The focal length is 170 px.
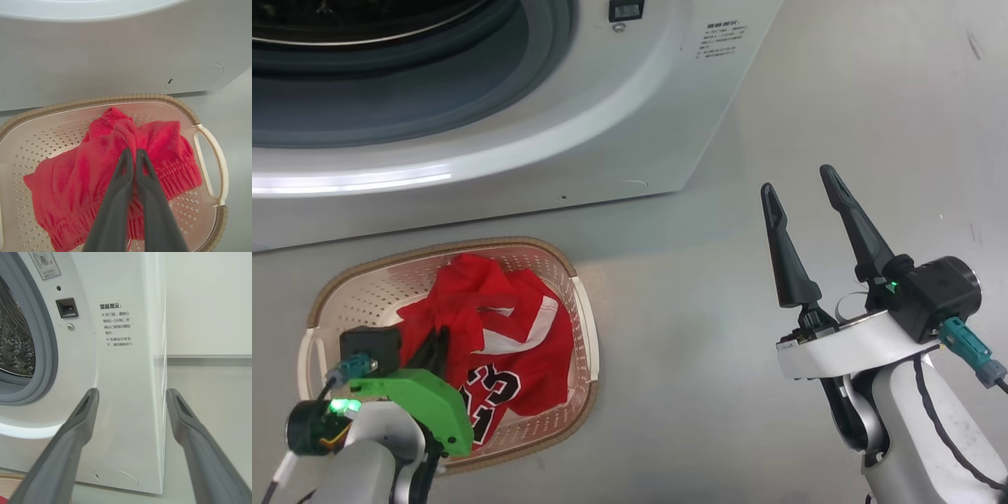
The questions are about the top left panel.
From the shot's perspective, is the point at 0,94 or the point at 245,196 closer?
the point at 0,94

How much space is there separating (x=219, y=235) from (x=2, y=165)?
0.286 metres

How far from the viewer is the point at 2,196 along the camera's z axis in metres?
0.232

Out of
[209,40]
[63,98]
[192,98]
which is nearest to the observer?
[209,40]

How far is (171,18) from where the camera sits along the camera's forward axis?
6.64 inches

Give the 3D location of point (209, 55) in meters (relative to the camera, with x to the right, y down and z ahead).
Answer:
(0.131, -0.110, 0.253)

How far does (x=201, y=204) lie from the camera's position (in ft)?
0.680

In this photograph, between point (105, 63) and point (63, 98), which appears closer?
point (105, 63)

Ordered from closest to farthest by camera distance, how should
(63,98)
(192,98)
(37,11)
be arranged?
(37,11), (63,98), (192,98)

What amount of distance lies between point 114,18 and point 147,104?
0.114 meters

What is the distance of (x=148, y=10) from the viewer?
0.509 feet

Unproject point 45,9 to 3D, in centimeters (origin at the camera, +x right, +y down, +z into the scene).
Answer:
(-7.1, -10.4, 14.6)

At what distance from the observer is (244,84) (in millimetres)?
455

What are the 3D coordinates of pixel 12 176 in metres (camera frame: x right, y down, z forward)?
(-0.166, 0.075, 0.251)

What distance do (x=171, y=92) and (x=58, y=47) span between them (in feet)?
0.866

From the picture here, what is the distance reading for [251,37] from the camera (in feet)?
0.734

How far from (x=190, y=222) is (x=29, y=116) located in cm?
24.4

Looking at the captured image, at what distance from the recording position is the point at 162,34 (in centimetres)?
19.1

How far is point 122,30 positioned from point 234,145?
1.220 feet

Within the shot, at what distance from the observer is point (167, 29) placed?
184 millimetres

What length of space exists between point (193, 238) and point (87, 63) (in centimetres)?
25.4

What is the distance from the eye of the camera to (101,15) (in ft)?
0.513

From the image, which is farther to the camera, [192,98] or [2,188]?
[192,98]
